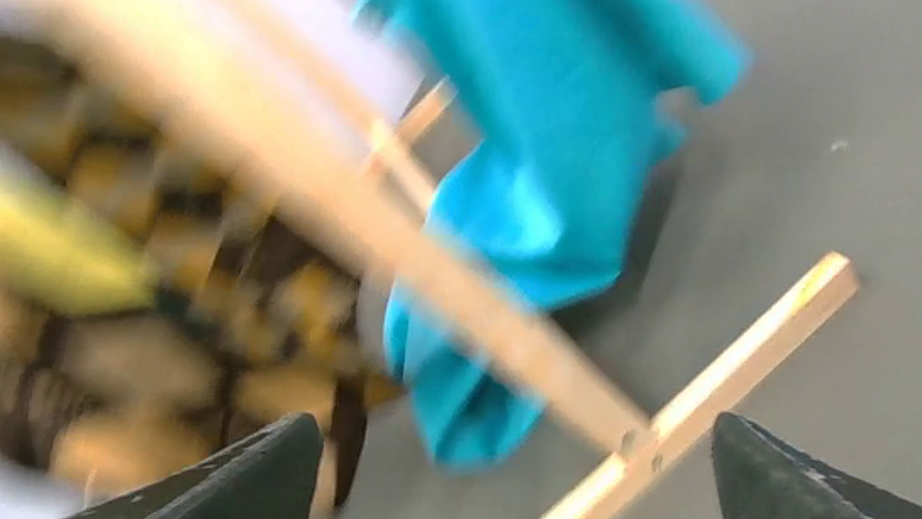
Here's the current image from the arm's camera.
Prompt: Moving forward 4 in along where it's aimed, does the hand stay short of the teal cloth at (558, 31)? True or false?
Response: true

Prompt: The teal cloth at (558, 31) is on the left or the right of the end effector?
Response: Pretty sure it's right.

